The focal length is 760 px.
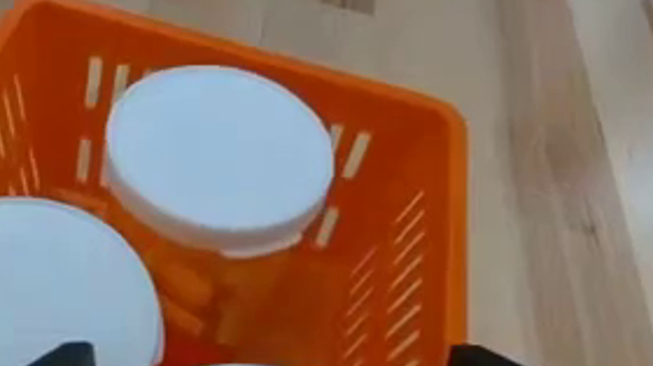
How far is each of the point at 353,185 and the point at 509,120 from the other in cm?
11.7

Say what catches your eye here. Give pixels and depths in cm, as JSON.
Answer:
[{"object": "basket", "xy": [416, 280], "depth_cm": 16.9}]

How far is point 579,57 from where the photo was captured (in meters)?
0.341

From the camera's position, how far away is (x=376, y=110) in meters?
0.186

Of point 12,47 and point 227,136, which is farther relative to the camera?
point 12,47

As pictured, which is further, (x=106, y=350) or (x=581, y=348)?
(x=581, y=348)

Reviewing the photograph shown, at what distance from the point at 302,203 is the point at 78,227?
38 mm

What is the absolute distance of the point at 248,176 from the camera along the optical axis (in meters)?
0.128

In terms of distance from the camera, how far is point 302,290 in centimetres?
20.6

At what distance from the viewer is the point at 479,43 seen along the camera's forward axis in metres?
0.328

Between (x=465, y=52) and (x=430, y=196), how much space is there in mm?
156

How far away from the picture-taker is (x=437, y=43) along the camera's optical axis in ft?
1.049

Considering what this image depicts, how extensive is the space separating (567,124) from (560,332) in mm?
100

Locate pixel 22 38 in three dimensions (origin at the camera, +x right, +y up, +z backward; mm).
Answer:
(-67, 32, -162)

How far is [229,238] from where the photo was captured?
124 millimetres

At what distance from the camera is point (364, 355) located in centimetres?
17.9

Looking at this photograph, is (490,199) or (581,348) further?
(490,199)

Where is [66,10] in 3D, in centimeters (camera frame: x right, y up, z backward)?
(-6.0, 4.0, -17.1)
